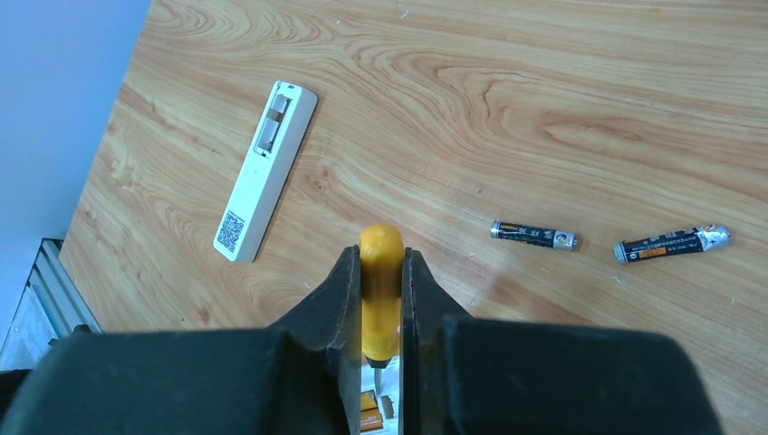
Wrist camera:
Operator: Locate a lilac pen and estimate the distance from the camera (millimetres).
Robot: I don't see any lilac pen in this image.
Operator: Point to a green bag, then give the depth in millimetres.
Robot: I can't tell, because I don't see any green bag.
